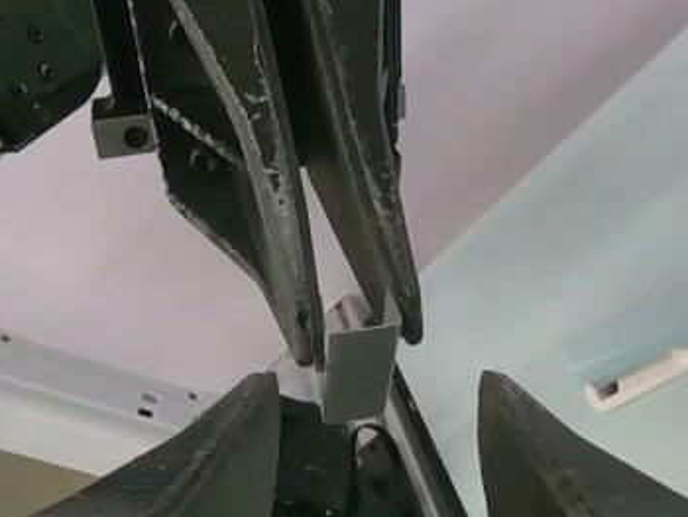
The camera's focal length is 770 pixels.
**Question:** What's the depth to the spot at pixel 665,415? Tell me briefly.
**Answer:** The camera is 44.5 cm from the spot at pixel 665,415.

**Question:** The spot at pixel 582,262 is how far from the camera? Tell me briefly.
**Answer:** Depth: 58.4 cm.

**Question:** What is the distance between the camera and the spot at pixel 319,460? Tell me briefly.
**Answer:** The camera is 46.9 cm from the spot at pixel 319,460.

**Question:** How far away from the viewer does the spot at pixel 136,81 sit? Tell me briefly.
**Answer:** The camera is 19.0 cm from the spot at pixel 136,81.

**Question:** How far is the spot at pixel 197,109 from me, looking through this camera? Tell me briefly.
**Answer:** Somewhere near 17.8 cm.

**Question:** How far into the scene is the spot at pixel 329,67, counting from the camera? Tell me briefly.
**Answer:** Close to 15.1 cm.

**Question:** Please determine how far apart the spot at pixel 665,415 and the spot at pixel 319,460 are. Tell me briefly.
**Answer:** ~21.1 cm

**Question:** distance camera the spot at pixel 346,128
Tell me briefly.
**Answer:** The depth is 15.2 cm.

